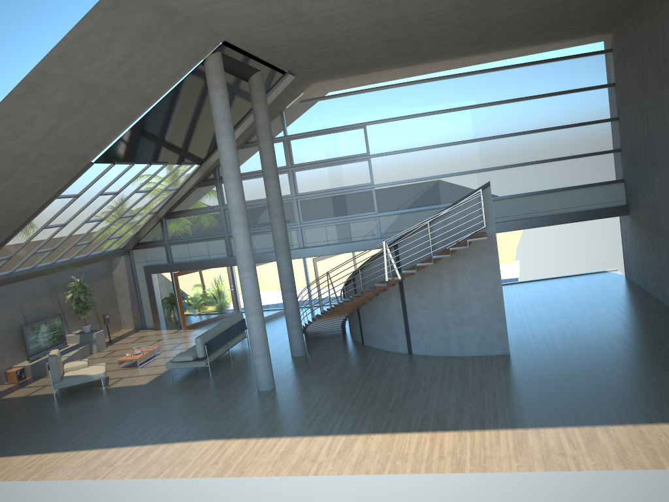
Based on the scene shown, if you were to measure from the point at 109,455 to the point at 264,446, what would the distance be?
2.80 metres

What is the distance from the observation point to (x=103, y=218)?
52.1 feet

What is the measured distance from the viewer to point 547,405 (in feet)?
30.7

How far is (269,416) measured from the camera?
34.9 ft

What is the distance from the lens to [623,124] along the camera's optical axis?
52.9ft

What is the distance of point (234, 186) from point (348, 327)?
21.1ft

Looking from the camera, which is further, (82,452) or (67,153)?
(67,153)

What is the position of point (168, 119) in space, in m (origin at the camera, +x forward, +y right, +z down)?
(12.84, -3.67, -2.90)

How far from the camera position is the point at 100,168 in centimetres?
1280

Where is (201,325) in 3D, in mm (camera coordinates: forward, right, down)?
(19840, -4553, 2562)

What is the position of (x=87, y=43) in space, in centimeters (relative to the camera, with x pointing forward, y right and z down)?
(864, -368, -309)

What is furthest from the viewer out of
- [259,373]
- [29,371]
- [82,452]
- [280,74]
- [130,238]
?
[130,238]

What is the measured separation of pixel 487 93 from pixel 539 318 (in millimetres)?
6747

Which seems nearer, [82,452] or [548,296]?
[82,452]

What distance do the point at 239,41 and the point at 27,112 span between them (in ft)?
14.1

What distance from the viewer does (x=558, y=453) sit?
307 inches

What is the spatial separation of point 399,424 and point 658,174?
8969mm

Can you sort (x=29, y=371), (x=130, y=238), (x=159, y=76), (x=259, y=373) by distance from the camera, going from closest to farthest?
1. (x=159, y=76)
2. (x=259, y=373)
3. (x=29, y=371)
4. (x=130, y=238)

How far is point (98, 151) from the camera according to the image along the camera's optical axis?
1211 cm

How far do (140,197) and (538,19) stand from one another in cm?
1123

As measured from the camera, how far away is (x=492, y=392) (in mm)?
10242

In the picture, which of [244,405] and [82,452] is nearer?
[82,452]

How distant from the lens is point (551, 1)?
1203 cm
